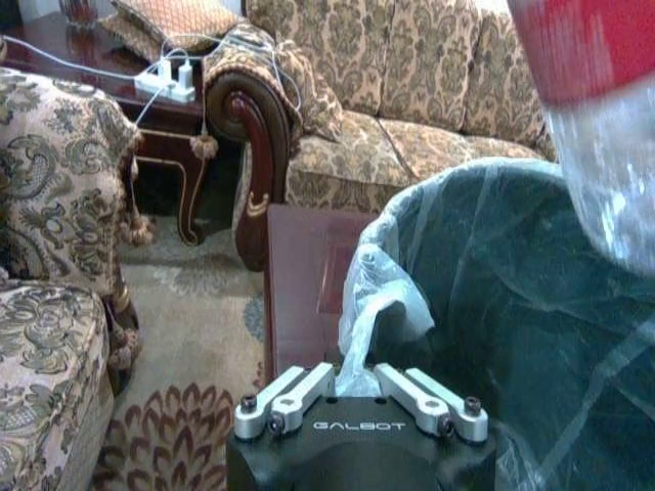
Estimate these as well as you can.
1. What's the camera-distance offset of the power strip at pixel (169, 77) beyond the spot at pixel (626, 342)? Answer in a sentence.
The gap is 1.06 m.
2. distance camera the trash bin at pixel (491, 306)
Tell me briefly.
0.27 m, roughly.
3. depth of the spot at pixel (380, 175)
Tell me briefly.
Looks like 1.40 m.
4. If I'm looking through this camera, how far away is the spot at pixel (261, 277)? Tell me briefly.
About 1.50 m.
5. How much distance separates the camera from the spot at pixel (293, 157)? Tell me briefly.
Approximately 1.35 m.
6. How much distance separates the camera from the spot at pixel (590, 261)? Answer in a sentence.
I'd estimate 0.23 m.
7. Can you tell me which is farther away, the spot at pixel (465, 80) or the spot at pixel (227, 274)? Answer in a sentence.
That would be the spot at pixel (465, 80).
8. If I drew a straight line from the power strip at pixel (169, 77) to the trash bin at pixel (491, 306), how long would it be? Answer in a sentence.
I'd say 1.36 m.
